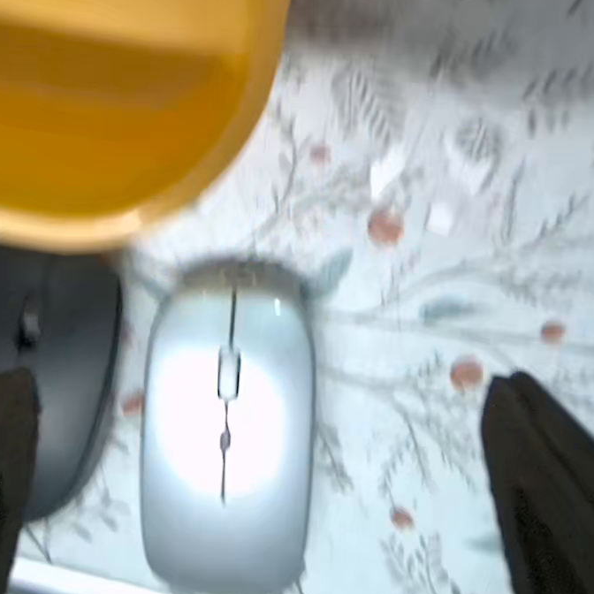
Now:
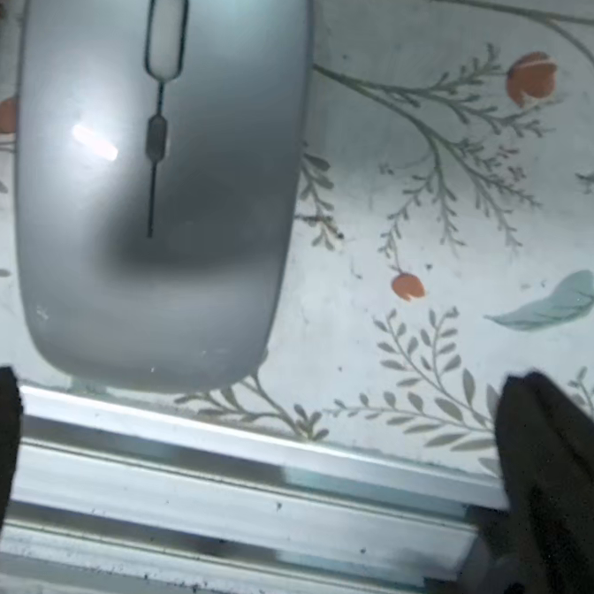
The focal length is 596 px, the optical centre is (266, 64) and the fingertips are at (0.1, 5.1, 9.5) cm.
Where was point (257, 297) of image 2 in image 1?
[292, 534]
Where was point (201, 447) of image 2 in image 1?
out of view
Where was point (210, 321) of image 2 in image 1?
[262, 549]
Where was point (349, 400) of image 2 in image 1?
out of view
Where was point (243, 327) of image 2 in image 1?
[284, 554]
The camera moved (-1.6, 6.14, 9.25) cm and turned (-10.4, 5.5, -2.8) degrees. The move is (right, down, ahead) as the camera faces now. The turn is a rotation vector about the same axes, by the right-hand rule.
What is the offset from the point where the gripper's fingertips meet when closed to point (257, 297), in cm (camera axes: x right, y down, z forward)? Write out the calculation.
Match in image 1: (292, 534)
Lens distortion: small, but non-square pixels can throw off triangulation
Depth ≈ 13.1 cm
Right of the camera ≈ -0.2 cm
Down from the camera ≈ 4.8 cm
Offset = (right, down, depth) − fingertips = (-0.2, 4.8, 13.1) − (0.1, 5.1, 9.5) = (-0.3, -0.3, 3.6) cm
Is that point where the fingertips would close? no
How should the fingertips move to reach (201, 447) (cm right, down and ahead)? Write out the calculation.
Match in image 1: out of view, so can't triangulate
Depth ≈ 17.0 cm
Right of the camera ≈ -1.8 cm
Down from the camera ≈ 10.2 cm
Offset = (right, down, depth) − fingertips = (-1.8, 10.2, 17.0) − (0.1, 5.1, 9.5) = (-1.9, 5.1, 7.5) cm
Is that point where the fingertips would close? no
